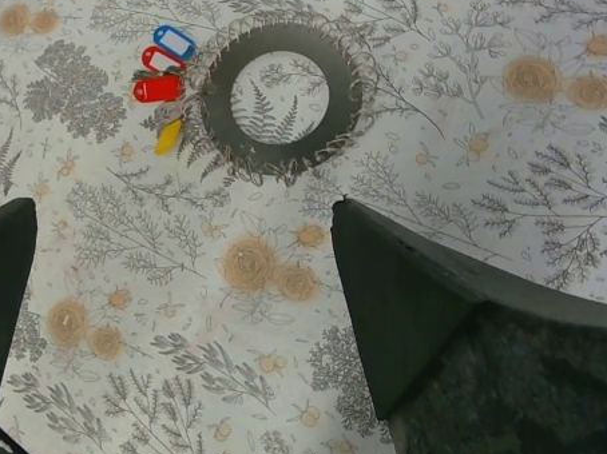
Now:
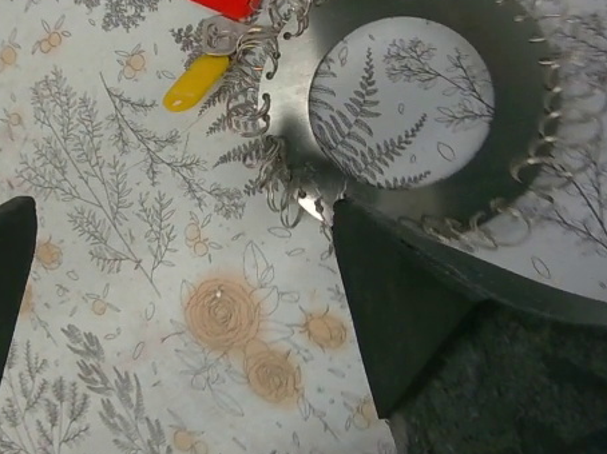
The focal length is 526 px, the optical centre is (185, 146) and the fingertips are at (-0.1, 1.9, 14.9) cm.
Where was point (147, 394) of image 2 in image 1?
[229, 349]
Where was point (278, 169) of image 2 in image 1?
[236, 162]
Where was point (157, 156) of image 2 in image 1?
[164, 196]
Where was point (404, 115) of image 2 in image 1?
[285, 101]
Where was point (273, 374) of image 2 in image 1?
[297, 281]
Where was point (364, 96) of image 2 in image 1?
[261, 103]
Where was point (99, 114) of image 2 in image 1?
[117, 191]
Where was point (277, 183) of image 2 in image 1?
[240, 170]
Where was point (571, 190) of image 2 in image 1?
[380, 92]
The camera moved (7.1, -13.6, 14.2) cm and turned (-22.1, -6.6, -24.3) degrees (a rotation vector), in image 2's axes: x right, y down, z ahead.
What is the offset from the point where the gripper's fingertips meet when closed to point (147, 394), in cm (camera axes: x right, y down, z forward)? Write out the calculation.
Same point in image 1: (229, 349)
Lens distortion: small
Without the rotation = (229, 349) rotated by (22.1, 6.6, 24.3) degrees = (243, 155)
Parallax in y = 155 - 394 = -239 px
Pixels from centre = 155 - 146 = 9 px
Depth = (focal length * move down - pixels from centre * move ahead) / parallax = (526 * (-13.6) - 9 * 14.2) / (-239) = (-7153.6 - 127.8) / (-239) = -7281.4 / (-239) = 30.5 cm
Right of the camera ~ -2.2 cm
Down from the camera ~ 14.6 cm
From the fingertips = (right, down, depth) - fingertips = (-2.2, 14.6, 30.5) - (-0.1, 1.9, 14.9) = (-2.1, 12.7, 15.6) cm
Would the fingertips close on that exact spot? no
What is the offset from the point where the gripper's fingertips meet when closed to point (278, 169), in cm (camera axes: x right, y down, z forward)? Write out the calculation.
Same point in image 1: (236, 162)
Lens distortion: small
Without the rotation = (236, 162) rotated by (22.1, 6.6, 24.3) degrees = (335, -9)
Parallax in y = -9 - 169 = -178 px
Pixels from centre = -9 - 146 = -155 px
Depth = (focal length * move down - pixels from centre * move ahead) / parallax = (526 * (-13.6) - (-155) * 14.2) / (-178) = (-7153.6 - (-2201)) / (-178) = -4952.6 / (-178) = 27.8 cm
Right of the camera = (x - centre x) * depth / focal length = (278 - 185) * 27.8 / 526 = 4.9 cm
Down from the camera = (y - centre y) * depth / focal length = (169 - 146) * 27.8 / 526 = 1.2 cm
From the fingertips = (right, down, depth) - fingertips = (4.9, 1.2, 27.8) - (-0.1, 1.9, 14.9) = (5.0, -0.7, 12.9) cm
Would the fingertips close on that exact spot? no
